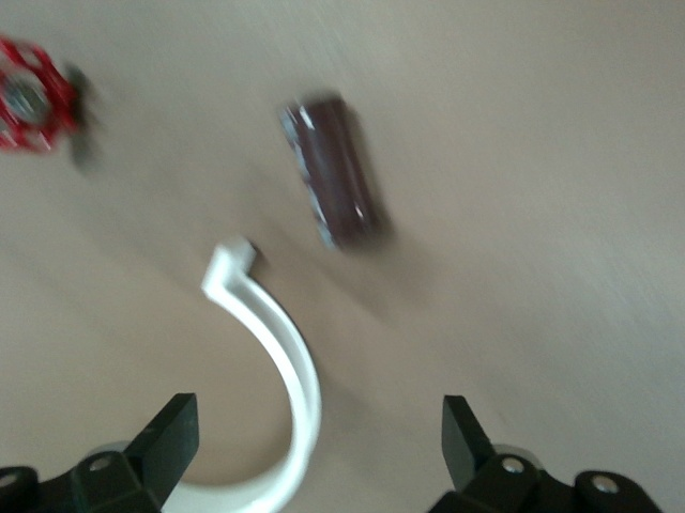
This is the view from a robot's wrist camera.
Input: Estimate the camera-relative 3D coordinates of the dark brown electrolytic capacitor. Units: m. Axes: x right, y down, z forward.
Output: [-0.013, -0.056, 0.171]
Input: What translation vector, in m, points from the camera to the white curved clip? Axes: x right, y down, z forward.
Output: [-0.057, 0.013, 0.203]
